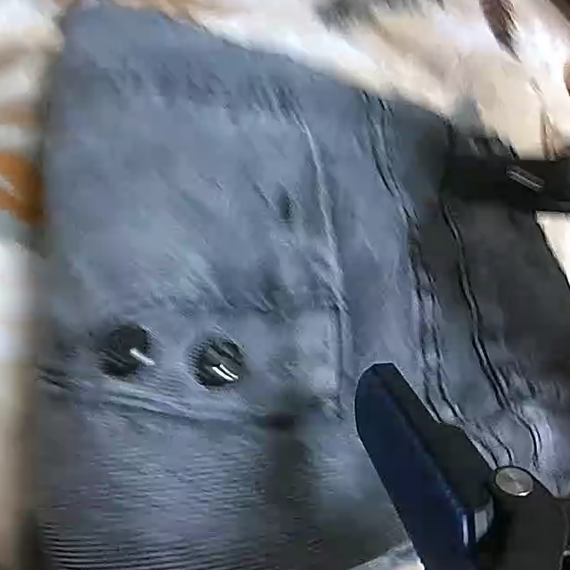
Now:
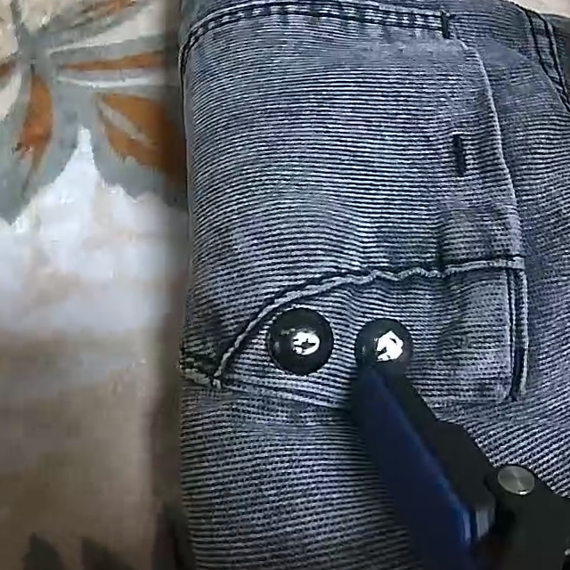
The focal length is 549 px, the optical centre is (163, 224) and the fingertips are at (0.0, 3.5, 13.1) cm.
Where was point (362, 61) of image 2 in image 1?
[208, 129]
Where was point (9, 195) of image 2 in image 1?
out of view
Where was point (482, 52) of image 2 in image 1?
[315, 129]
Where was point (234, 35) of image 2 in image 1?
[99, 103]
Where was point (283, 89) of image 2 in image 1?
[137, 150]
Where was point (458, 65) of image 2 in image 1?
[292, 138]
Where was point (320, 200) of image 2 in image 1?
[161, 242]
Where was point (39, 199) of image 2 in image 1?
out of view
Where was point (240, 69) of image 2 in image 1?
[101, 132]
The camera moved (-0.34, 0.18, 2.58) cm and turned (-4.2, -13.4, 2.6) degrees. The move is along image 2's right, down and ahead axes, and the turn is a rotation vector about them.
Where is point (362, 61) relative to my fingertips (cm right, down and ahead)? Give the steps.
Same point in image 1: (208, 129)
Lens distortion: too large to triangulate
Depth: about 14.0 cm
Right of the camera: about 5.5 cm
Down from the camera: about -4.5 cm
Offset = (right, down, depth) - fingertips = (5.5, -4.5, 14.0) - (0.0, 3.5, 13.1) = (5.5, -8.0, 0.9) cm
If I closed now, would that point be between the fingertips? no
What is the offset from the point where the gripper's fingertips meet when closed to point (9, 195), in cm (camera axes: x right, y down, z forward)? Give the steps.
Same point in image 1: out of view, so can't triangulate
Depth: about 18.2 cm
Right of the camera = (x - centre x) * depth / focal length = (9 - 163) * 18.2 / 549 = -5.1 cm
Down from the camera = (y - centre y) * depth / focal length = (195 - 224) * 18.2 / 549 = -1.0 cm
Offset = (right, down, depth) - fingertips = (-5.1, -1.0, 18.2) - (0.0, 3.5, 13.1) = (-5.1, -4.5, 5.1) cm
If I closed now, would that point be between the fingertips? no
